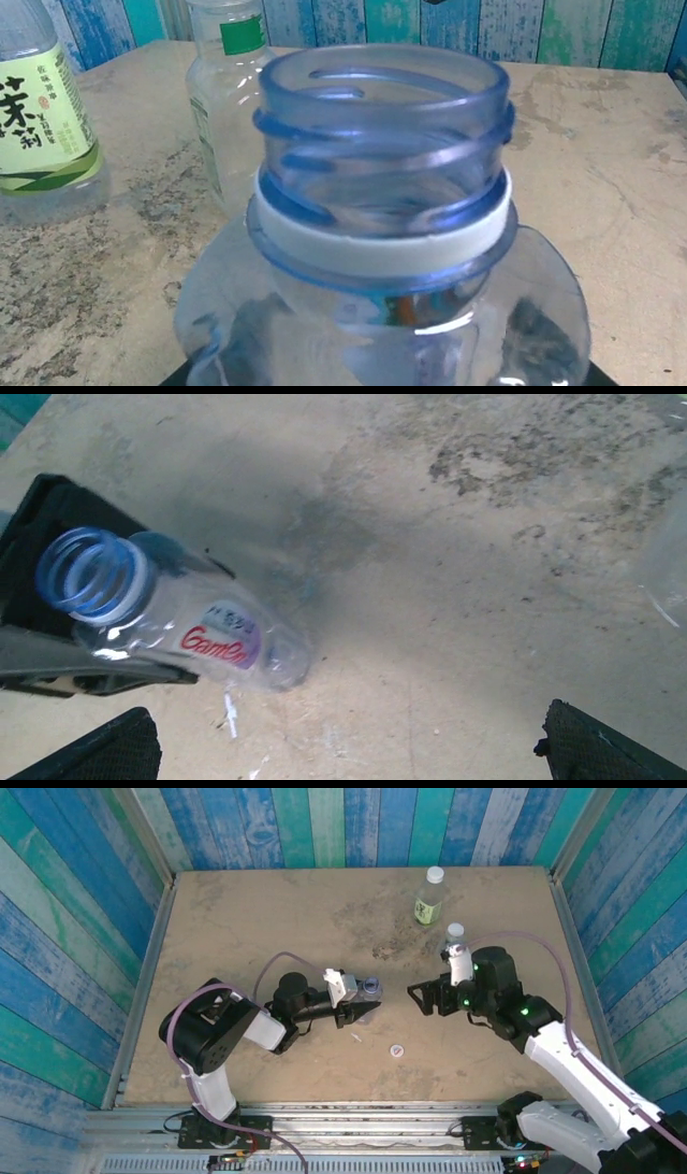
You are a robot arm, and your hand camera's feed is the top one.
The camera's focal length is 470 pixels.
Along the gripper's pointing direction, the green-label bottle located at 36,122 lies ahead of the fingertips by 19 cm.
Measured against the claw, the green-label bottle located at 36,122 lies left.
